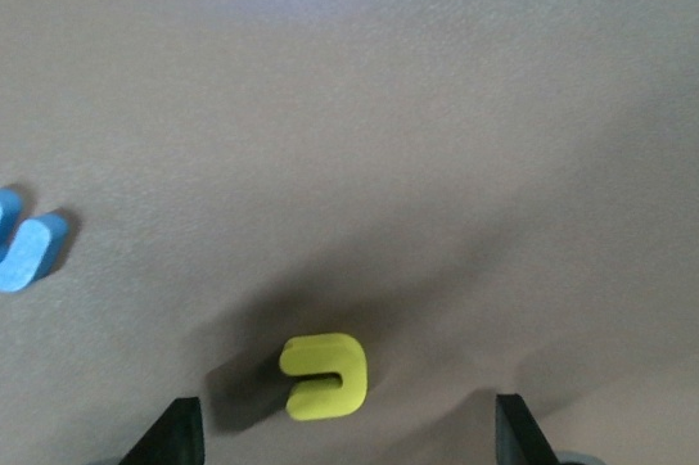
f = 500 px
1. For the fingertips to meet the yellow letter seen at (325, 377), what sideways, vertical and forward/back shift is required?
left 0.6 centimetres, up 1.5 centimetres and back 1.4 centimetres
